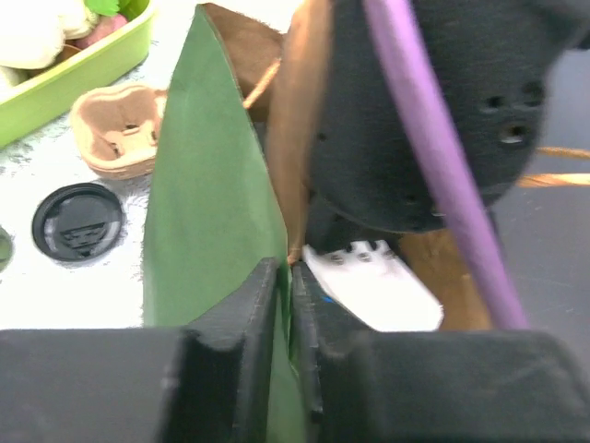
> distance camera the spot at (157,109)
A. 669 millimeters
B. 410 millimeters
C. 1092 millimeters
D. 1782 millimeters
B. 410 millimeters
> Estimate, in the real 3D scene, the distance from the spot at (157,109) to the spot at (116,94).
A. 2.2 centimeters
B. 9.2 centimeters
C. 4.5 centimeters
C. 4.5 centimeters
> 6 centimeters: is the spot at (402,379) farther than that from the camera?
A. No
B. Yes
A. No
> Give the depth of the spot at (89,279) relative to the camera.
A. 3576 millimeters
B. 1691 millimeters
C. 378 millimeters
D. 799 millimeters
C. 378 millimeters
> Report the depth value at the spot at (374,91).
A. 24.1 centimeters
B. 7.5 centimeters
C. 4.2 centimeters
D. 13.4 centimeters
B. 7.5 centimeters
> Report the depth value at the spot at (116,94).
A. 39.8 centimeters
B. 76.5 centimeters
A. 39.8 centimeters
